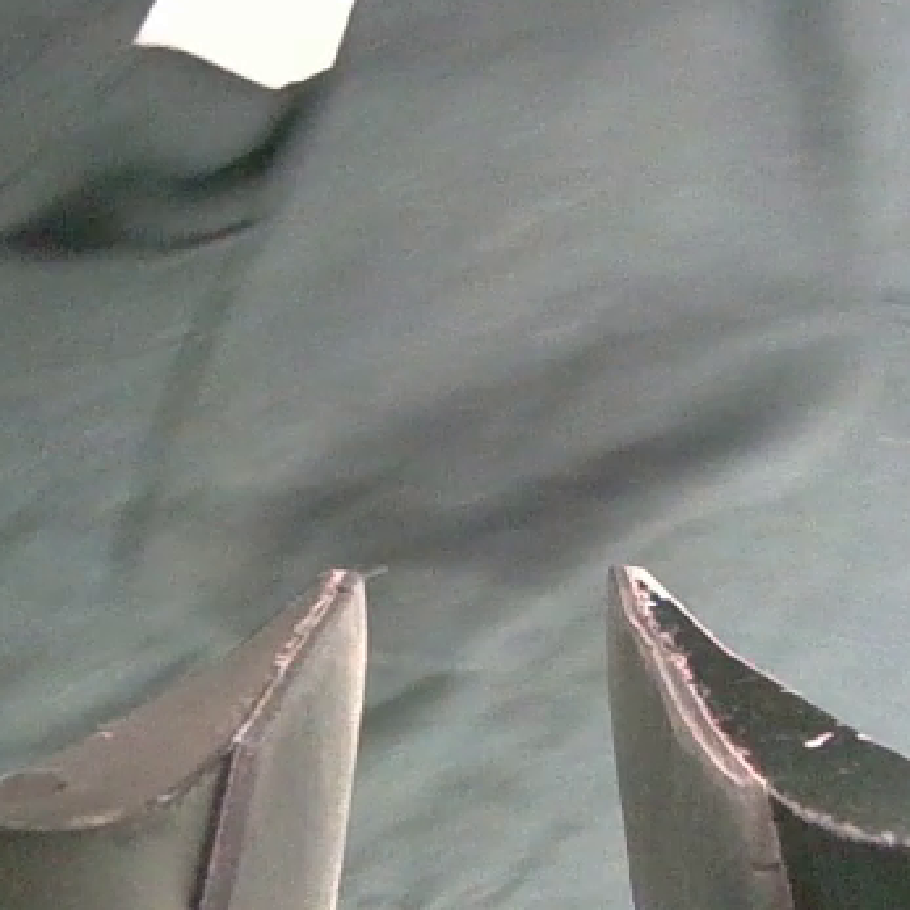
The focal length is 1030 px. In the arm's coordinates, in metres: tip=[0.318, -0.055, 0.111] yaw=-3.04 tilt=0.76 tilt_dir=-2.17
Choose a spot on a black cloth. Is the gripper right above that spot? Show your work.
Black cloth: pixel (714, 234)
Spot straight below the gripper: (265, 435)
Offset right in the image ~ 0.122 m
Offset up in the image ~ 0.037 m
Image right, in the arm's axes = (cos(yaw), sin(yaw)) = (cos(-3.04), sin(-3.04)) = (-0.995, -0.101)
Image up, in the arm's axes = (-sin(yaw), cos(yaw)) = (0.101, -0.995)
Move = offset right * image right + offset up * image up = 0.122 * (-0.995, -0.101) + 0.037 * (0.101, -0.995) = (-0.118, -0.049) m
Goal = tip + move = (0.318, -0.055) + (-0.118, -0.049) = (0.200, -0.104) m
Length of the move = sqrt((-0.118)**2 + (-0.049)**2) = 0.128 m
Lined up (within 0.02 m)? 0.128 >= 0.02, so no
